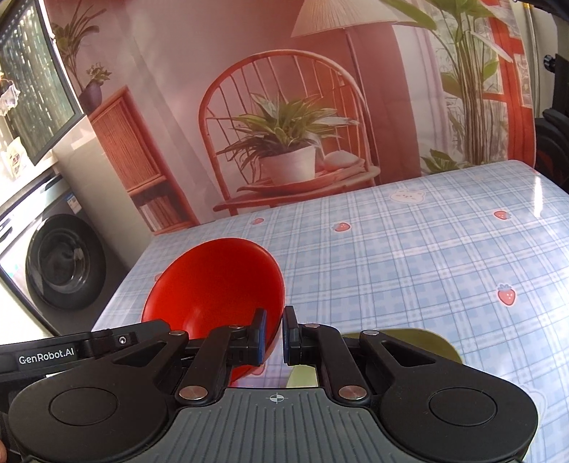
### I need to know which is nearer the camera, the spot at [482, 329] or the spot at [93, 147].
spot at [482, 329]

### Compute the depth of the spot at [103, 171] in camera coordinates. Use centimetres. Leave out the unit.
109.3

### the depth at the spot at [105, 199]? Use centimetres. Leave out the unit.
118.4

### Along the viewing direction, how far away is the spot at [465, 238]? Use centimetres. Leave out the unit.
31.9

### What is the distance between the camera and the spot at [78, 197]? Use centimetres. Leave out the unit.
115.8

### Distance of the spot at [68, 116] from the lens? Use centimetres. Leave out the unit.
104.9

